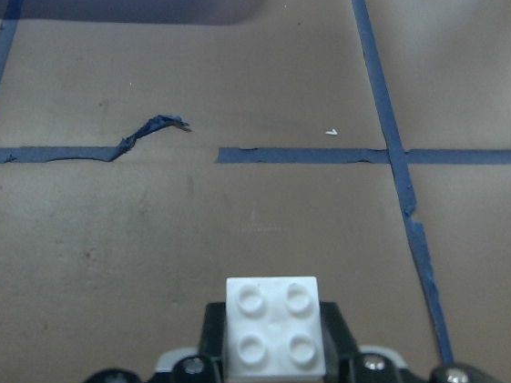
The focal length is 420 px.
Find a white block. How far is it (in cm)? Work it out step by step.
Position in the image: (273, 327)
Edges: (227, 330), (321, 328)
Size in the image = sqrt((321 - 227)**2 + (330 - 328)**2) = 94 px
True size ~ 3.1 cm
Distance = focal length * true size / size in the image = 420 * 3.1 / 94 = 13.9 cm
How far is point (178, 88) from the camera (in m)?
0.260
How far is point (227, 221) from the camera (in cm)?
22.1
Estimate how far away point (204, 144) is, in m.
0.243
